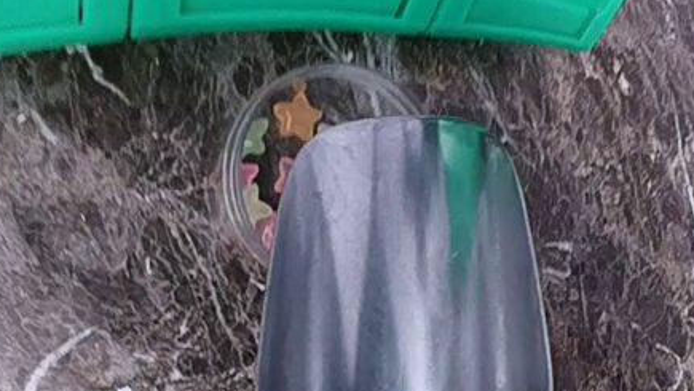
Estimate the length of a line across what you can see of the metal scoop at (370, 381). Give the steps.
True size ≈ 5.8 cm
Edges: (259, 381), (551, 381)
Size in pixels = 551 - 259 = 292 px
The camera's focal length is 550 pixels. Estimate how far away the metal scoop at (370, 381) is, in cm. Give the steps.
Distance from the camera = focal length × true size / size in pixels = 550 × 5.8 / 292 = 10.9 cm
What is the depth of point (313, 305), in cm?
10.7
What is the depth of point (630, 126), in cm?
34.9
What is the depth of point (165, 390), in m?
0.224
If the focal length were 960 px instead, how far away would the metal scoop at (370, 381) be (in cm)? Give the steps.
Distance from the camera = focal length × true size / size in pixels = 960 × 5.8 / 292 = 19.1 cm
